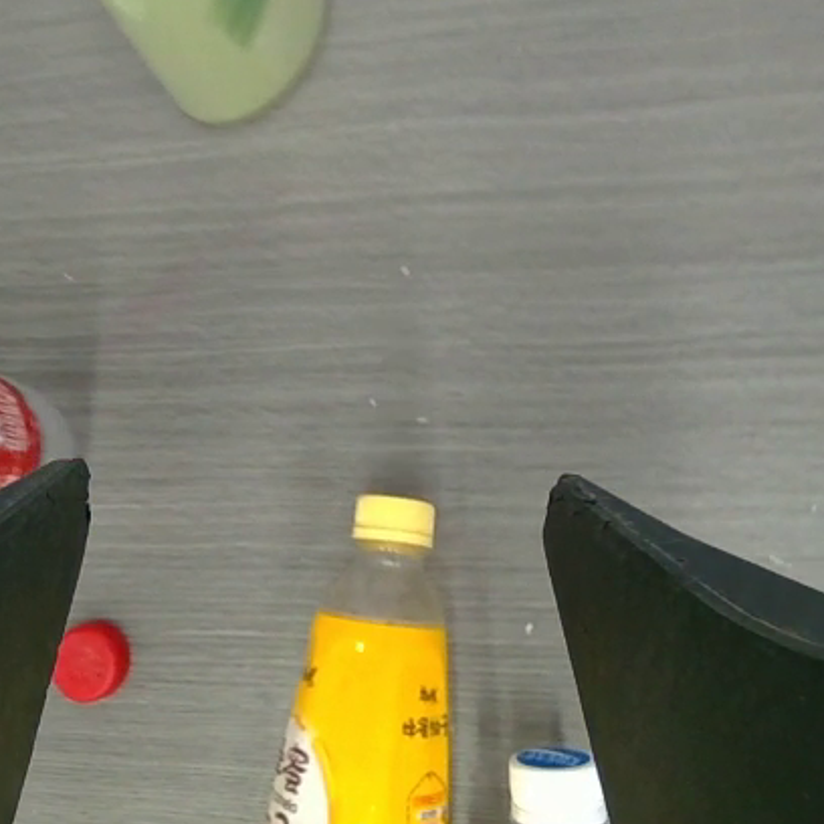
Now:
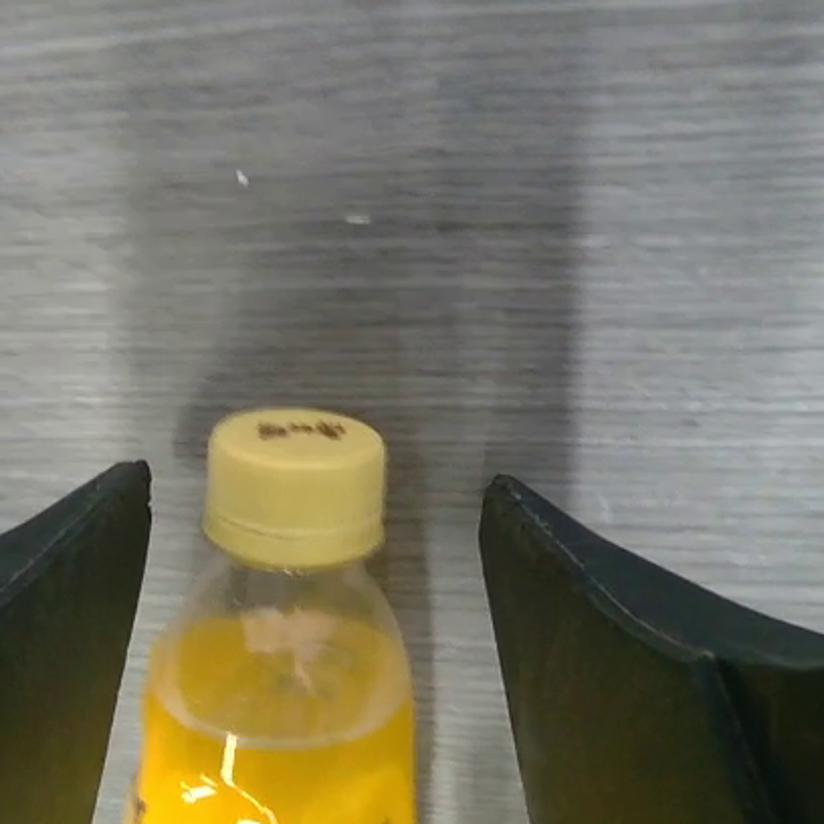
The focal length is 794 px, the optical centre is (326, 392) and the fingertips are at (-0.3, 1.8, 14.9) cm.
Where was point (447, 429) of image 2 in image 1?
[460, 517]
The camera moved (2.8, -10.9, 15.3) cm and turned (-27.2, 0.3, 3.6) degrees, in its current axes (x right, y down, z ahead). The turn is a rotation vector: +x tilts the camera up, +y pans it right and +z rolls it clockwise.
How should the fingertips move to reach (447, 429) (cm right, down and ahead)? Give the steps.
Same point in image 1: (460, 517)
Lens distortion: small
With the camera's turn undone = (460, 517) rotated by (27.2, -0.3, -3.6) degrees = (457, 121)
Shift in y = 121 − 429 = -308 px
Pixels from centre = 121 − 392 = -271 px
Depth = (focal length × move down − pixels from centre × move ahead) ÷ shift = (794 × (-10.9) − (-271) × 15.3) ÷ (-308) = (-8654.6 − (-4146.3)) ÷ (-308) = -4508.3 ÷ (-308) = 14.6 cm
Right of the camera = (x − centre x) × depth ÷ focal length = (447 − 326) × 14.6 ÷ 794 = 2.2 cm
Down from the camera = (y − centre y) × depth ÷ focal length = (429 − 392) × 14.6 ÷ 794 = 0.7 cm
Offset = (right, down, depth) − fingertips = (2.2, 0.7, 14.6) − (-0.3, 1.8, 14.9) = (2.5, -1.1, -0.3) cm
Is that point where the fingertips would close? maybe
